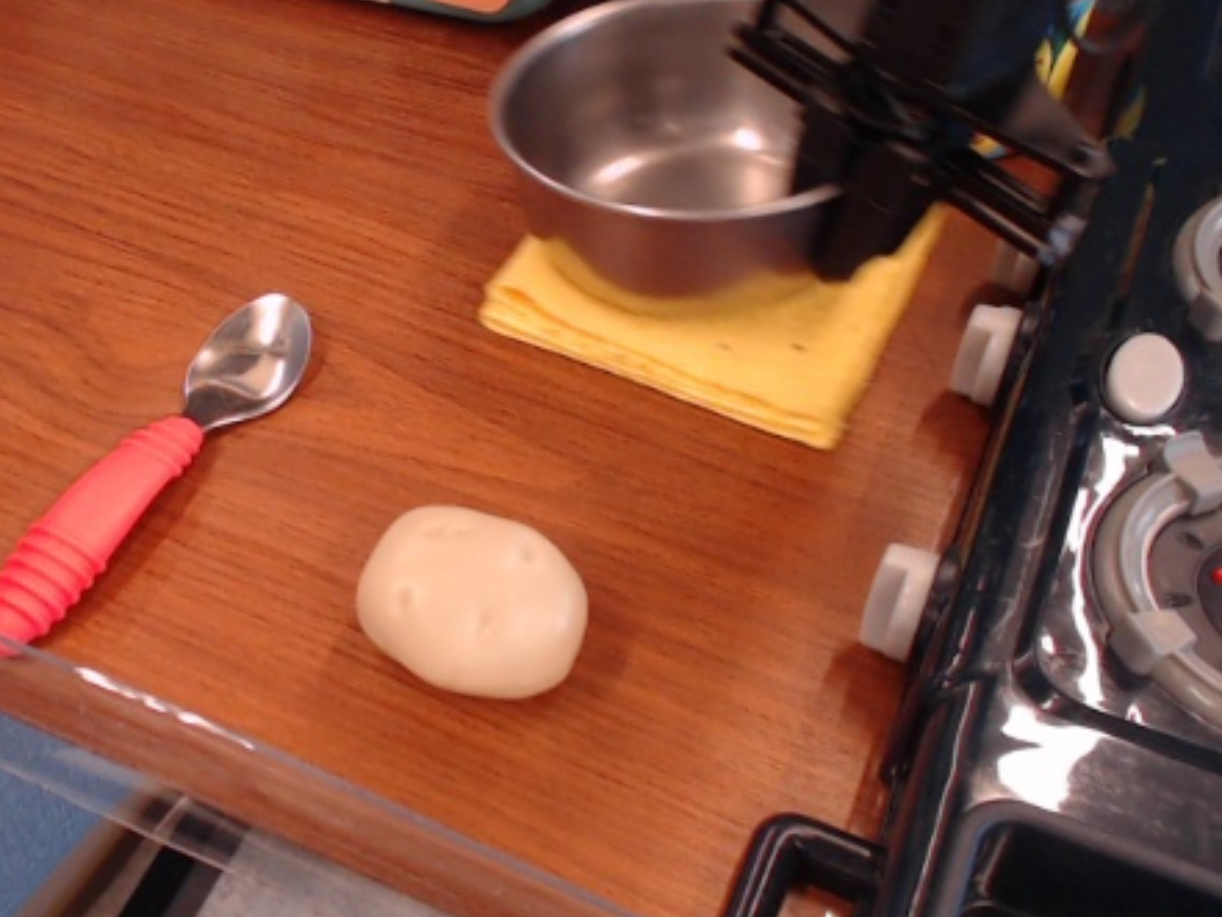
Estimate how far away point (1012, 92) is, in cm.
40.7
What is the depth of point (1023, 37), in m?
0.410
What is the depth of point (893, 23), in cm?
40.3
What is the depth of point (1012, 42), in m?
0.407
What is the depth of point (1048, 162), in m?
0.392
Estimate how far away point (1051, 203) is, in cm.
40.1
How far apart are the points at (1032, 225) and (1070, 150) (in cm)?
2.1
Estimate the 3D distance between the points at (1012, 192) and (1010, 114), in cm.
2.0
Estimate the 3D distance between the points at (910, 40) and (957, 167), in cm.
3.5
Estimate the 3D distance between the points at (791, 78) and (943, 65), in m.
0.051
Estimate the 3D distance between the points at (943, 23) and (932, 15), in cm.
0.3
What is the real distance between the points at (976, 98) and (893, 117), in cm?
2.5
